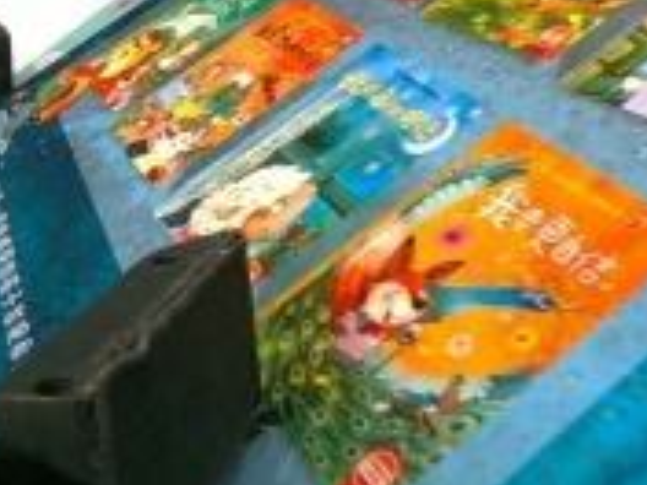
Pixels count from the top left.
Question: Does the camera see the spot at pixel (428, 229) at a greater distance than the spot at pixel (82, 336)? (Y/N)
Answer: Y

Question: Does the camera see the spot at pixel (487, 464) at a greater distance than the spot at pixel (446, 78)? (Y/N)
Answer: N

Question: Does the camera see the spot at pixel (531, 284) at a greater distance than the spot at pixel (79, 236)? (Y/N)
Answer: N

